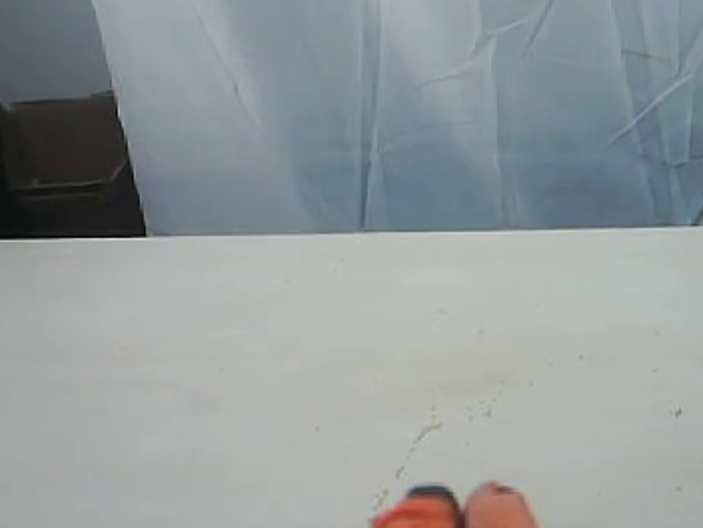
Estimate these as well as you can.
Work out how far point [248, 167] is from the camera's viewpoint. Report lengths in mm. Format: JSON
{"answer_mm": 888}
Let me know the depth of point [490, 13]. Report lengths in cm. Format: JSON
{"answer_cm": 79.2}
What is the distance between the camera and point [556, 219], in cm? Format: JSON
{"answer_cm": 85.4}
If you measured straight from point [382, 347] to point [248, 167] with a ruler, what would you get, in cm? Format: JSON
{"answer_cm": 33.4}
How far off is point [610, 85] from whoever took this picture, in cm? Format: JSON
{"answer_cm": 79.6}
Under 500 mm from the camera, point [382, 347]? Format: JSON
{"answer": false}
